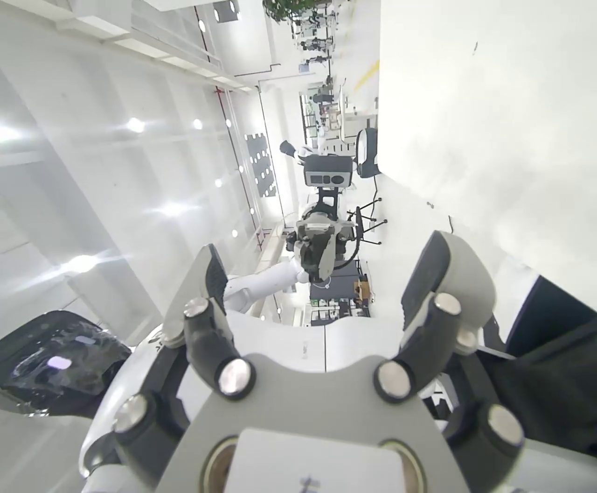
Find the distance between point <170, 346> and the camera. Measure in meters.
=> 0.07 meters
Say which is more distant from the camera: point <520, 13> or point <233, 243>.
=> point <233, 243>
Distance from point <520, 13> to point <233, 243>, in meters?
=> 7.04 meters
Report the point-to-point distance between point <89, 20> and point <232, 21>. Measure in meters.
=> 3.53 meters
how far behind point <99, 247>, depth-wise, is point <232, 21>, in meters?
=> 1.79 meters
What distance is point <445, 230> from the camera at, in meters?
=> 1.57 meters
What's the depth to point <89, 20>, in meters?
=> 3.08 meters
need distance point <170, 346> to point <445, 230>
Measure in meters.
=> 1.82 meters
